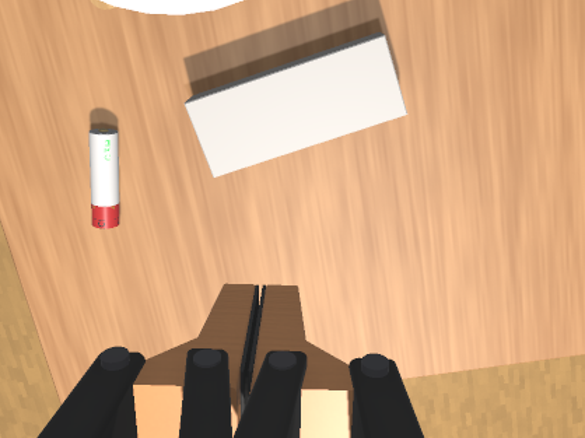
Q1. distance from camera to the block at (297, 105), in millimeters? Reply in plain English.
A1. The distance between the lens and the block at (297, 105) is 380mm.

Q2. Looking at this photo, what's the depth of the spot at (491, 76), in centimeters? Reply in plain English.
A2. The spot at (491, 76) is at a depth of 40.2cm.

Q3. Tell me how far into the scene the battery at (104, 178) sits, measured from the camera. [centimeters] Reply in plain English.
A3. The distance from the camera to the battery at (104, 178) is 41.2cm.

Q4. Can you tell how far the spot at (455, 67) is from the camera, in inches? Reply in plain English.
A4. In this image, the depth of the spot at (455, 67) is roughly 15.8in.

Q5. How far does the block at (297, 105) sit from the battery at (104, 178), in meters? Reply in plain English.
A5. The direct distance between the battery at (104, 178) and the block at (297, 105) works out to 0.137m.

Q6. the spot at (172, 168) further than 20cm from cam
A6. Yes

